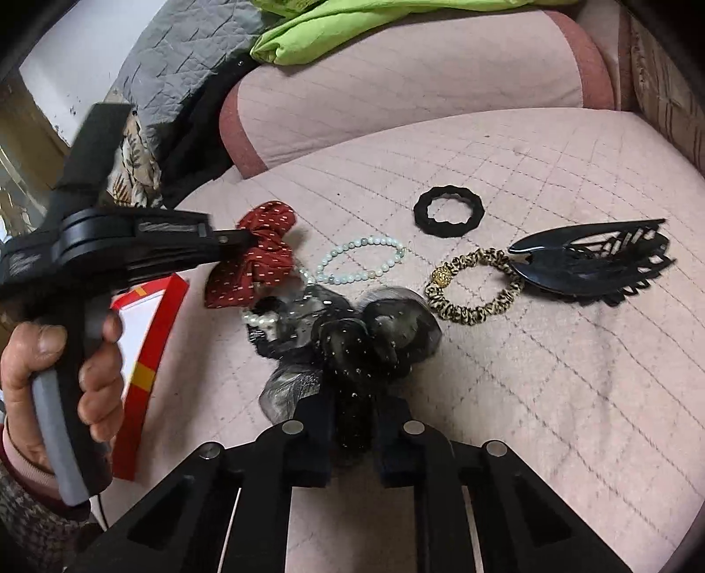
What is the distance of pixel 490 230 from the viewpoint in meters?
0.18

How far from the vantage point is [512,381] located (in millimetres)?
122

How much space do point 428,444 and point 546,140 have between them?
332 millimetres

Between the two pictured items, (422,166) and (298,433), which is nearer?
(298,433)

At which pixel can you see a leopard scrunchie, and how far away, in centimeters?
(476,287), 16.1 centimeters

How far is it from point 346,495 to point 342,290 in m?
0.14

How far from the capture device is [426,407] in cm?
13.6

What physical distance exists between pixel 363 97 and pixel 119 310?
23.27 inches

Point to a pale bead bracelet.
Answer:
(361, 260)

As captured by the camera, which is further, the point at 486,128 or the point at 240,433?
the point at 486,128

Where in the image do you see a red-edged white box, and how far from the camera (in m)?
(154, 334), 0.253 m

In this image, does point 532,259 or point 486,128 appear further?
point 486,128

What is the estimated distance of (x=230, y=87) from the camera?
414 millimetres

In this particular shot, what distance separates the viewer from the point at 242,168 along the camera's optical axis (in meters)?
0.49

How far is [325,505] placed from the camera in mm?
122

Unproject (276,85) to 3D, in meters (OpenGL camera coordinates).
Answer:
(-0.129, 0.395, -0.355)

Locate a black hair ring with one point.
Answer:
[449, 211]

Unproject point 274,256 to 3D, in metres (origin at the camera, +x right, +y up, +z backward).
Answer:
(-0.053, 0.036, -0.191)

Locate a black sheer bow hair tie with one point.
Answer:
[352,339]

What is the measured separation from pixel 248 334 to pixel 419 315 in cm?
15.3

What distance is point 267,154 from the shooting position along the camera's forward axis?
1.488ft

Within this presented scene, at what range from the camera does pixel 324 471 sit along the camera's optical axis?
2.59 inches
